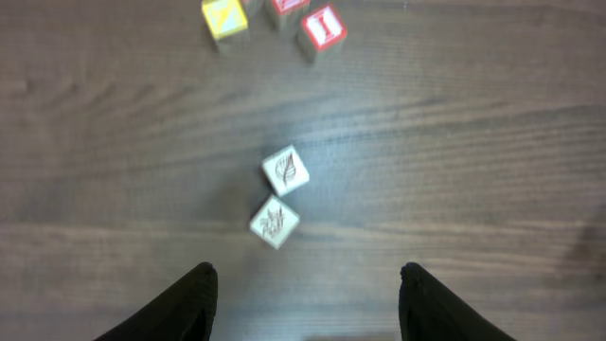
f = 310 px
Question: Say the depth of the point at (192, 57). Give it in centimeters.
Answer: That's 27.4 centimeters.

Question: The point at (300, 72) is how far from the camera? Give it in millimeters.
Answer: It's about 284 millimeters away.

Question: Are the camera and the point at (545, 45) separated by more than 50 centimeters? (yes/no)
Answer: No.

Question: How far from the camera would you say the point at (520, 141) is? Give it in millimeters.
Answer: Roughly 306 millimeters from the viewpoint.

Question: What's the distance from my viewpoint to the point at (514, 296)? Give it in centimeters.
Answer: Somewhere near 30.0 centimeters.

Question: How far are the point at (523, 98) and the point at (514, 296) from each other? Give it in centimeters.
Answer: Roughly 19.7 centimeters in a straight line.

